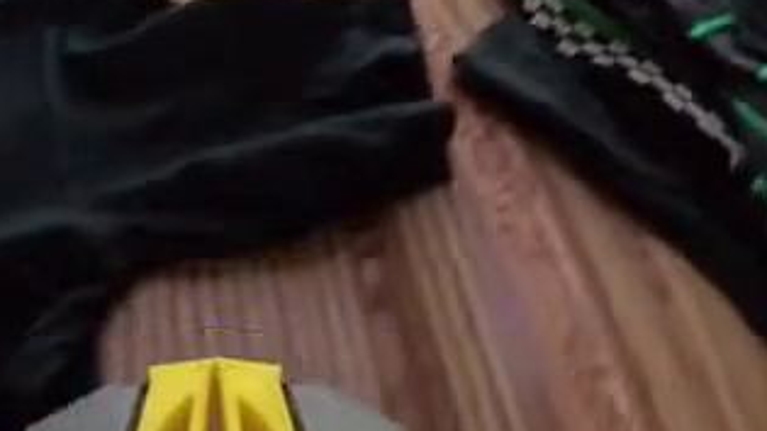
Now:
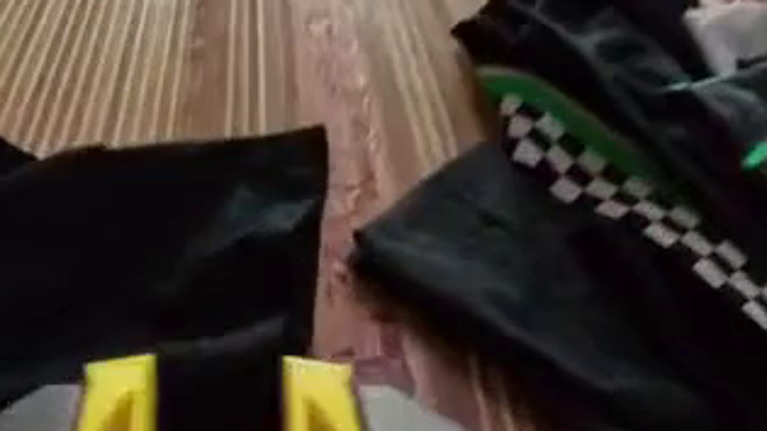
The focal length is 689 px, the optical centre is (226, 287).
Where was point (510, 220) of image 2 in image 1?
[543, 60]
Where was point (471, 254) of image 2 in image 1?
[528, 77]
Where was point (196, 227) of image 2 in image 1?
[333, 52]
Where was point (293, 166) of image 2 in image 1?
[389, 16]
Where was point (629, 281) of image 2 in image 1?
[623, 105]
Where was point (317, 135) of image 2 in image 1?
out of view
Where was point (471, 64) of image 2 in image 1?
out of view
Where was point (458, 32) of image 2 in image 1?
out of view
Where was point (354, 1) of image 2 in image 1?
out of view
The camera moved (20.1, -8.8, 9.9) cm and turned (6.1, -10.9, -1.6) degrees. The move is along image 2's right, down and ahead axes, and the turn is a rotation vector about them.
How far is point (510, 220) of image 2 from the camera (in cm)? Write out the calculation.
In image 1: (543, 60)
Lens distortion: too large to triangulate
Estimated depth ≈ 38.4 cm
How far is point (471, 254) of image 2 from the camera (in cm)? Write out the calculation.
In image 1: (528, 77)
Lens distortion: too large to triangulate
Estimated depth ≈ 36.1 cm
